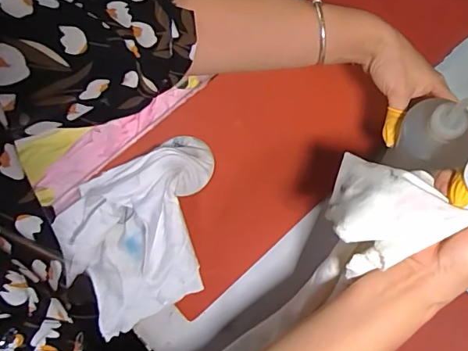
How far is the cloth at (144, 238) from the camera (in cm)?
51.0
